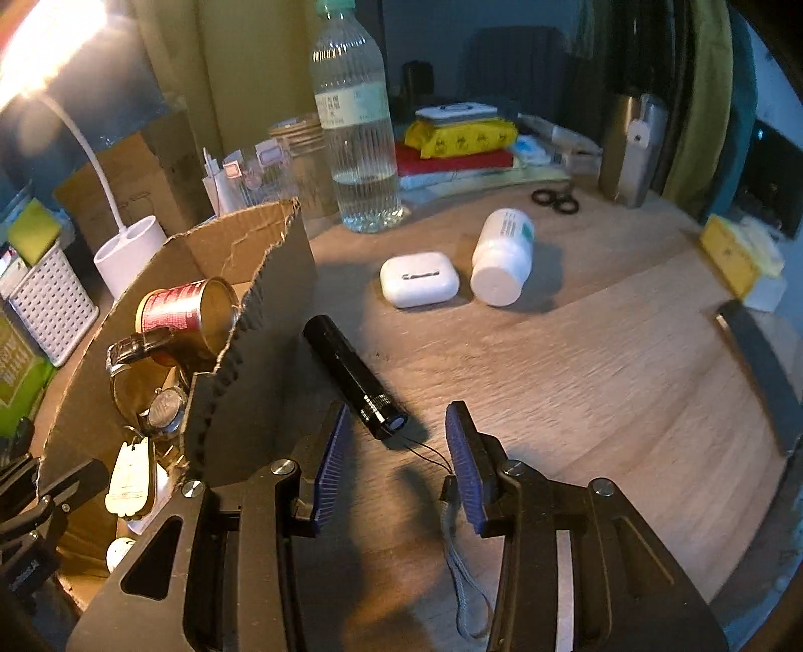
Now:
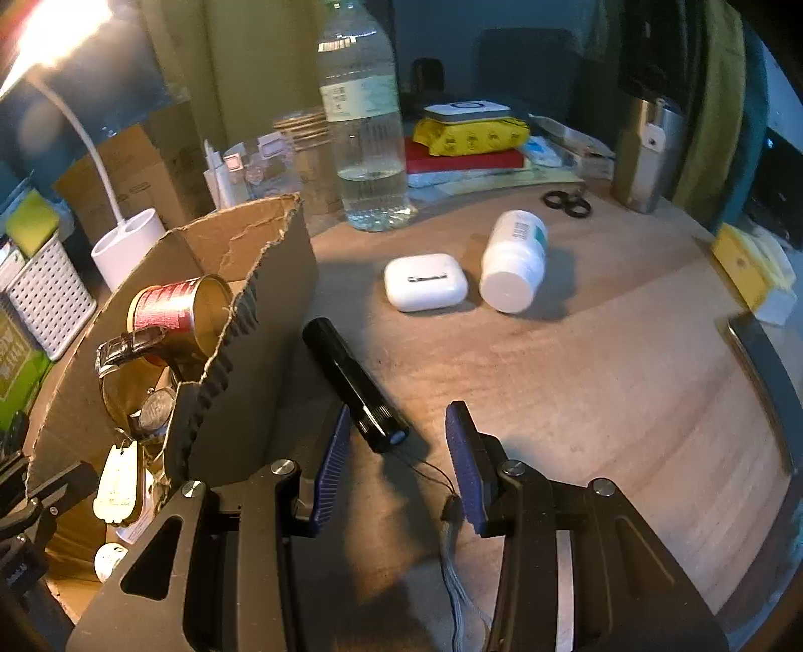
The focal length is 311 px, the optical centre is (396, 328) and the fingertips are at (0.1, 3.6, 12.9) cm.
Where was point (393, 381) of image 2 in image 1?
[390, 372]
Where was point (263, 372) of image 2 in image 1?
[268, 367]
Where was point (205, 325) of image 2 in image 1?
[211, 325]
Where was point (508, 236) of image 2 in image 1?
[497, 233]
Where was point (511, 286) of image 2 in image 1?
[500, 281]
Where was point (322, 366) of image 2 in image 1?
[324, 360]
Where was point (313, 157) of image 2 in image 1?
[308, 162]
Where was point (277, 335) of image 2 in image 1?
[280, 332]
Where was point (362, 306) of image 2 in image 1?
[359, 304]
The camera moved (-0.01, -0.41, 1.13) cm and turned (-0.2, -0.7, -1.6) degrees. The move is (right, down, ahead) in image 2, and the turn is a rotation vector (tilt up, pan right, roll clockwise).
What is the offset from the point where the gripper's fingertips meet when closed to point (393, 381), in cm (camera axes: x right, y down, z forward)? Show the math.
In image 1: (390, 372)
Lens distortion: small
Without the rotation = (390, 372) rotated by (0.2, 0.7, 1.6) degrees = (393, 371)
Shift in y = 371 - 381 = -10 px
Pixels from centre = 371 - 328 = 43 px
Depth = (focal length · move down - pixels from centre · move ahead) / shift = (311 · (-0.41) - 43 · 1.13) / (-10) = (-127.51 - 48.59) / (-10) = -176.1 / (-10) = 17.6 cm
Right of the camera = (x - centre x) · depth / focal length = (393 - 396) · 17.6 / 311 = -0.2 cm
Down from the camera = (y - centre y) · depth / focal length = (381 - 328) · 17.6 / 311 = 3.0 cm
Offset = (right, down, depth) - fingertips = (-0.2, 3.0, 17.6) - (0.1, 3.6, 12.9) = (-0.3, -0.6, 4.7) cm
Would closing now pinch that exact spot? no
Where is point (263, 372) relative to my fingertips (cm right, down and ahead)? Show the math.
In image 1: (268, 367)
Lens distortion: too large to triangulate
Estimated depth ≈ 13.8 cm
Right of the camera ≈ -6.4 cm
Down from the camera ≈ 2.1 cm
Offset = (right, down, depth) - fingertips = (-6.4, 2.1, 13.8) - (0.1, 3.6, 12.9) = (-6.5, -1.5, 0.9) cm
Would closing now pinch that exact spot? no
